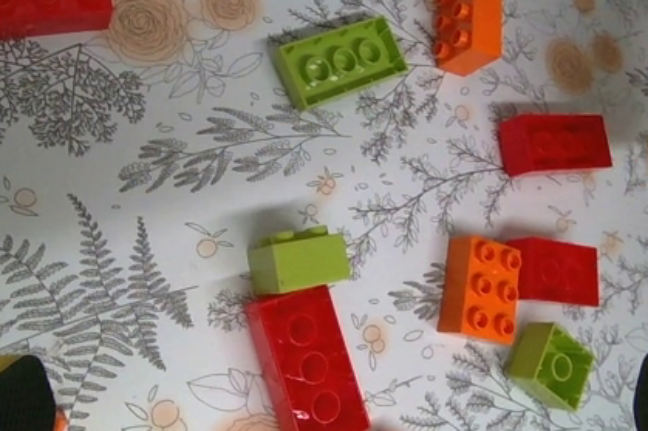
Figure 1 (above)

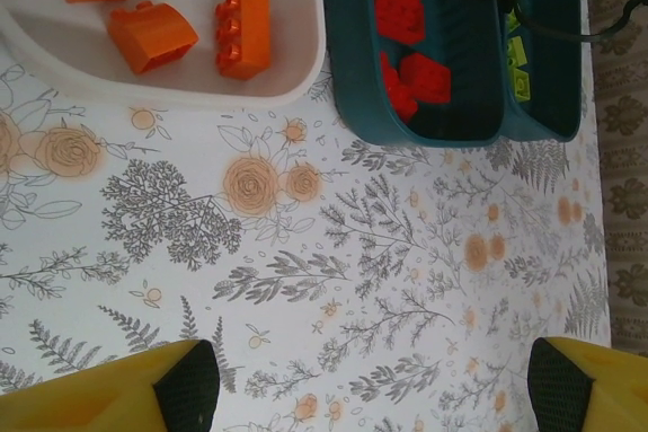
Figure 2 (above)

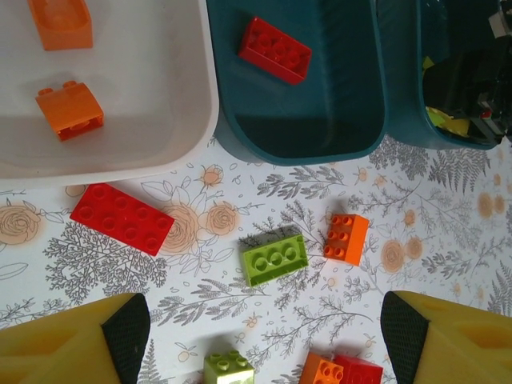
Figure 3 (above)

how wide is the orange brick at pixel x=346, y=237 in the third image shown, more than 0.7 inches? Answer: Yes
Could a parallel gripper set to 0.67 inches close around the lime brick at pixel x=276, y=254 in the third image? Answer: No
